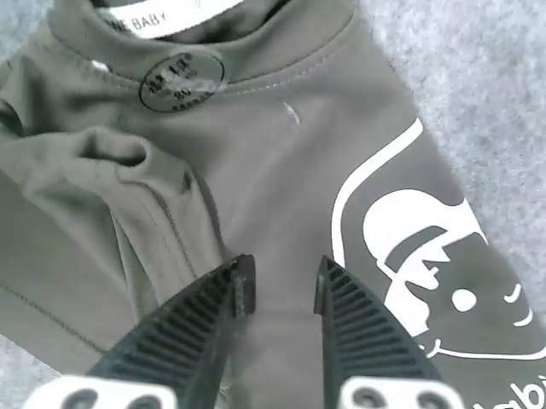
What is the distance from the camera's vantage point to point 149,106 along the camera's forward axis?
13.6 cm

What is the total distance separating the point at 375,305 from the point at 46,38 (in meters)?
0.136

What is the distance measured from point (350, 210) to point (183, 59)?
3.40 inches

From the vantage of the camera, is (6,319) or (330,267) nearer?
(330,267)

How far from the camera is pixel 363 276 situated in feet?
0.549

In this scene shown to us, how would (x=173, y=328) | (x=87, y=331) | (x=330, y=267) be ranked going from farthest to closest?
1. (x=87, y=331)
2. (x=330, y=267)
3. (x=173, y=328)

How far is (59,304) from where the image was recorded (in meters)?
0.170

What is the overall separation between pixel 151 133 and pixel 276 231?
0.198ft

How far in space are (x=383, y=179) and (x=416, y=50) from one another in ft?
0.162

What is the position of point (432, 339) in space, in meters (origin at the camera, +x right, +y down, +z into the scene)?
(0.066, 0.059, 0.170)

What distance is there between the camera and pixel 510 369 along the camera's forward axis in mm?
178

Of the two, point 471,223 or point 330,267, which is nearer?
point 330,267

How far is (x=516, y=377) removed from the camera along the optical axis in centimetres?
18.0

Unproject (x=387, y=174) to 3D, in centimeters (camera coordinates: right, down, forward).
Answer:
(4.3, -1.3, 15.7)

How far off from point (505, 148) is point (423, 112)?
0.127 feet

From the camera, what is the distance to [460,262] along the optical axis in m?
0.167

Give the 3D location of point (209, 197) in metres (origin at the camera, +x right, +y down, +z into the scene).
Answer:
(-0.028, -0.003, 0.151)

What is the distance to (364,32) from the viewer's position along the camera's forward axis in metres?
0.138

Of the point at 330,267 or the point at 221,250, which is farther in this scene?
the point at 221,250

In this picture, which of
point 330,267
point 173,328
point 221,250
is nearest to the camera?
point 173,328

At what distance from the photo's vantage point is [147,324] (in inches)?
3.68

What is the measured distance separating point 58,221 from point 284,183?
0.288ft

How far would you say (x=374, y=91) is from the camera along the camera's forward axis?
5.71 inches
